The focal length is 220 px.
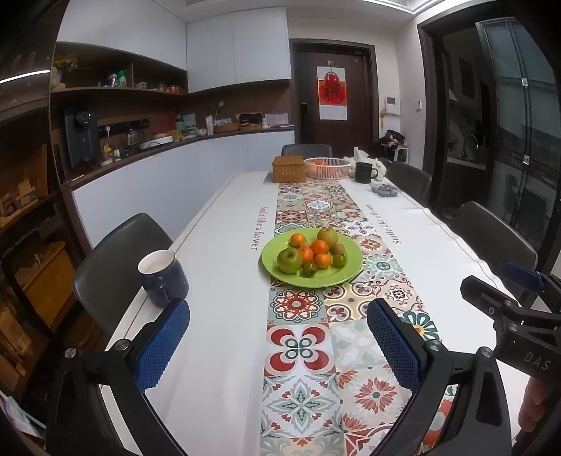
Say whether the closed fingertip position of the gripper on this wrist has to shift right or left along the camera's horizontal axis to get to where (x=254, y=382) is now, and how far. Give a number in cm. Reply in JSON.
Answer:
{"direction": "left", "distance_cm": 3.2}

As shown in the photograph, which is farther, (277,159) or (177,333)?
(277,159)

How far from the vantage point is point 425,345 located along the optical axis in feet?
0.203

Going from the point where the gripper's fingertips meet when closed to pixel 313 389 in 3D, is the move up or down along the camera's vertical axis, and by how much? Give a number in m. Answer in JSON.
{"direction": "down", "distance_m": 0.161}

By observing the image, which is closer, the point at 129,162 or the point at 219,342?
the point at 219,342

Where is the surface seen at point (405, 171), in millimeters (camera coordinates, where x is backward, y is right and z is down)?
(-900, 630, -331)

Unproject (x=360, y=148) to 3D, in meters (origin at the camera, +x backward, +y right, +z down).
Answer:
(-2.306, 0.990, -1.083)

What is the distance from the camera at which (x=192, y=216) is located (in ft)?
5.569

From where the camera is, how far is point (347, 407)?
0.197m

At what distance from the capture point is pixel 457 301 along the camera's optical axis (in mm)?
308

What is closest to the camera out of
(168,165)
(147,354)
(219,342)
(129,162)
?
(147,354)

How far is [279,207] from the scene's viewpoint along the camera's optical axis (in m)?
0.749

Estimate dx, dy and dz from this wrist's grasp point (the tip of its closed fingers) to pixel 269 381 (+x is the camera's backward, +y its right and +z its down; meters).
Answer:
(-0.112, -0.011, 0.156)

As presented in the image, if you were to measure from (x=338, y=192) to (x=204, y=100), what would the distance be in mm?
1976

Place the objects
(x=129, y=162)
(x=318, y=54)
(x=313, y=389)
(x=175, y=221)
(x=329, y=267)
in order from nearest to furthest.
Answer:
(x=313, y=389)
(x=329, y=267)
(x=129, y=162)
(x=175, y=221)
(x=318, y=54)

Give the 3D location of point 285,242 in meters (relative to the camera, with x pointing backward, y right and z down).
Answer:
(-0.521, 0.018, 0.011)

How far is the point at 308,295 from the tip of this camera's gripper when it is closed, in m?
0.268

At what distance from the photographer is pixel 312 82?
195.1 cm

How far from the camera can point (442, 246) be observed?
0.478 metres

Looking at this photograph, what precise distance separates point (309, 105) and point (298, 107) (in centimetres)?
19.3

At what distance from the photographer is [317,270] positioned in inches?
17.13

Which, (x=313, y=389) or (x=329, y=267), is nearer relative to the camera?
(x=313, y=389)

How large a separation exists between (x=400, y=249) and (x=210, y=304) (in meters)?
0.459

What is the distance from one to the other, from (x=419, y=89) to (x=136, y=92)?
247.8cm

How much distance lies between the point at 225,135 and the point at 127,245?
5.736ft

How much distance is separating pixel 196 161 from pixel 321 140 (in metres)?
1.417

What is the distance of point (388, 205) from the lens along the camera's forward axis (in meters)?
0.736
